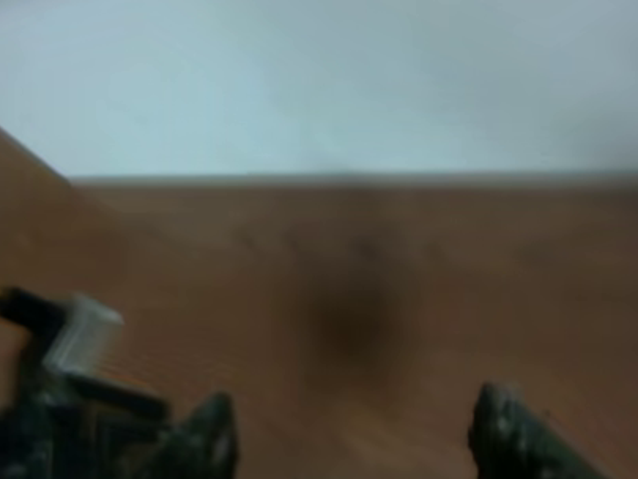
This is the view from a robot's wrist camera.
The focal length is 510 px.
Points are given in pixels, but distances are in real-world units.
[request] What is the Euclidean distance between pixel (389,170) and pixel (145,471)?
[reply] 63 centimetres
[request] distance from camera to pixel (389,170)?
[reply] 68 centimetres
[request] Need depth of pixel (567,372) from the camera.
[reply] 46 centimetres
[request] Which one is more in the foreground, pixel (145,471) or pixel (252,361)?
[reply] pixel (145,471)
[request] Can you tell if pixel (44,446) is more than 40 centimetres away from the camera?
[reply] no
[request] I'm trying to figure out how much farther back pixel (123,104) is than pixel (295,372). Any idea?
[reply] 14 centimetres
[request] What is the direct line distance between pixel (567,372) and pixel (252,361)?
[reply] 36 centimetres
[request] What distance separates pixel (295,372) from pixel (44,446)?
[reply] 34 centimetres
